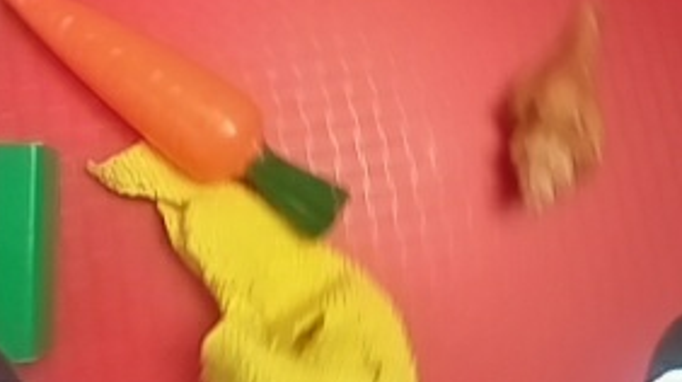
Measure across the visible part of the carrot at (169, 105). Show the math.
Actual size: about 12.5 cm
Edge pixels: (15, 13), (339, 207)
Size in the image = sqrt((339 - 15)^2 + (207 - 13)^2) = 378 px
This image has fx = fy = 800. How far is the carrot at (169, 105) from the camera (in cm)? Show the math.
Depth = focal length * actual size / size in the image = 800 * 12.5 / 378 = 26.5 cm
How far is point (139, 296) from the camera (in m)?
0.258
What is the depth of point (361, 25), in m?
0.289
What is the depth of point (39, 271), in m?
0.238
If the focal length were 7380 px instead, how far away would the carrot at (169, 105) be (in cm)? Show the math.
Depth = focal length * actual size / size in the image = 7380 * 12.5 / 378 = 244.0 cm
